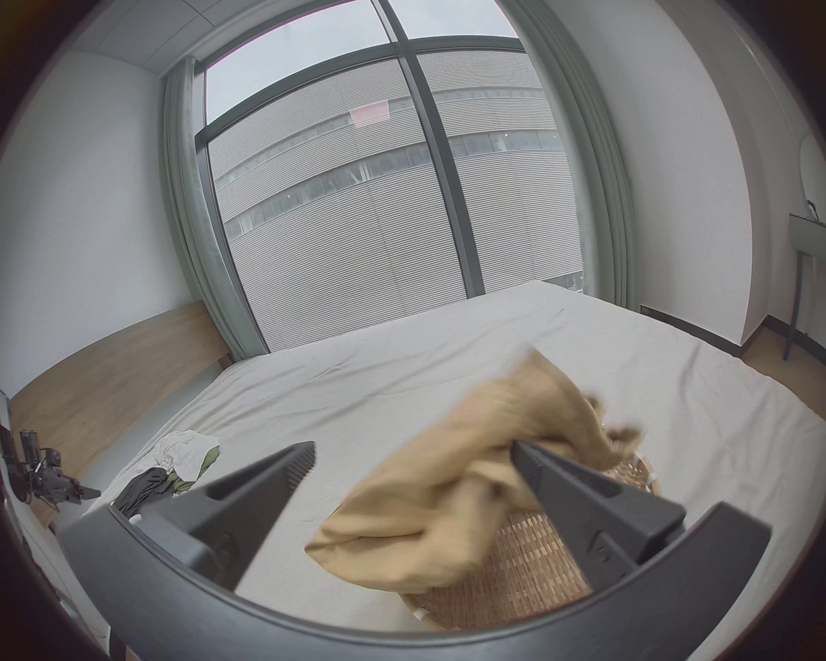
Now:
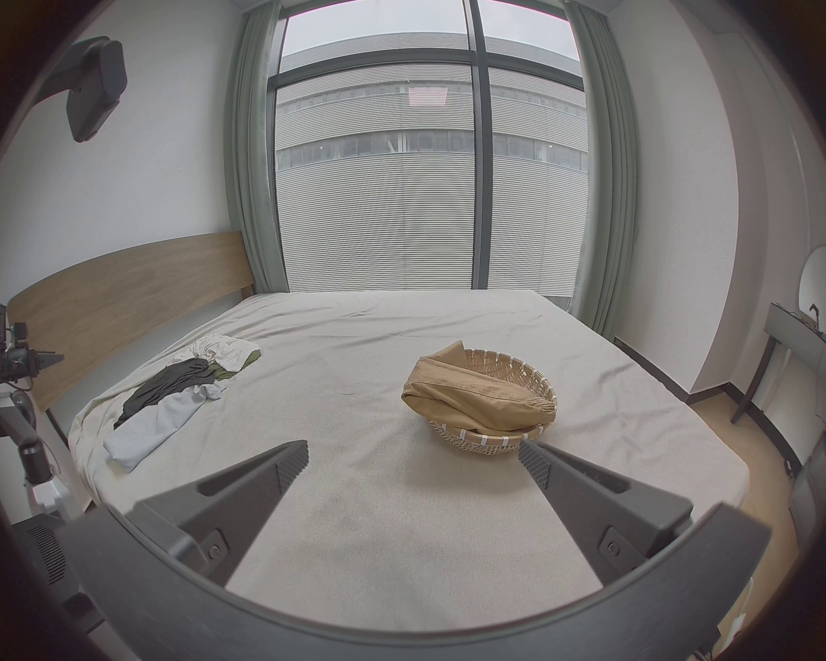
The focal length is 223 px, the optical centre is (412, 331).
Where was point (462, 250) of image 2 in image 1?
[449, 260]
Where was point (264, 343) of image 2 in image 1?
[225, 434]
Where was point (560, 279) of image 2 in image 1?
[559, 261]
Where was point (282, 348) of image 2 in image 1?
[242, 440]
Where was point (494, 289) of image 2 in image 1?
[494, 292]
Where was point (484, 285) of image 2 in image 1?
[481, 291]
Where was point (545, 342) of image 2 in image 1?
[585, 350]
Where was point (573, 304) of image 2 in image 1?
[587, 283]
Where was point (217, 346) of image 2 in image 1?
[174, 449]
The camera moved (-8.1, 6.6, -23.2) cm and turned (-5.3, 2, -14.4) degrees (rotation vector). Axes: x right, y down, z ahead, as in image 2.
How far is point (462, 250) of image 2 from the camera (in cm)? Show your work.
In image 1: (449, 260)
Lens distortion: small
With the camera's turn undone = (449, 260) rotated by (5.3, -2, 14.4) degrees = (462, 248)
Parallax in y = 248 - 250 = -2 px, too small to triangulate
Depth ≈ 143.8 cm
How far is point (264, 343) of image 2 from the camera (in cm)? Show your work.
In image 1: (225, 434)
Lens distortion: too large to triangulate
Depth ≈ 74.7 cm
